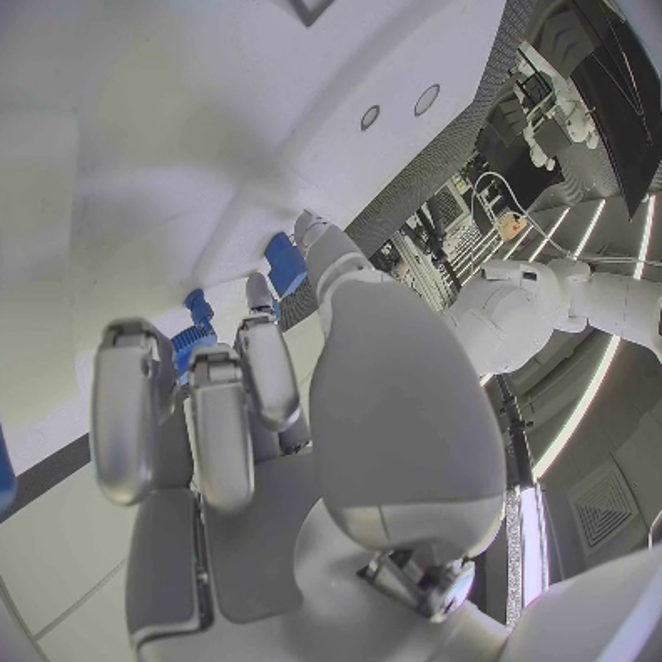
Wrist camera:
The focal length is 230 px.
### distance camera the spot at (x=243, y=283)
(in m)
I'd say 0.170 m.

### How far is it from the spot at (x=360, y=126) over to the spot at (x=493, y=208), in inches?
Close to 159.3 in.

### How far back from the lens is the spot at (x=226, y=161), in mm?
Depth: 69 mm.

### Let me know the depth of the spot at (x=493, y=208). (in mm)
Close to 2867 mm.

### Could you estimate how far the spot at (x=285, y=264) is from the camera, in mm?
The camera is 129 mm from the spot at (x=285, y=264).

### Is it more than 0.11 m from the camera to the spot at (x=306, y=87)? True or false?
False

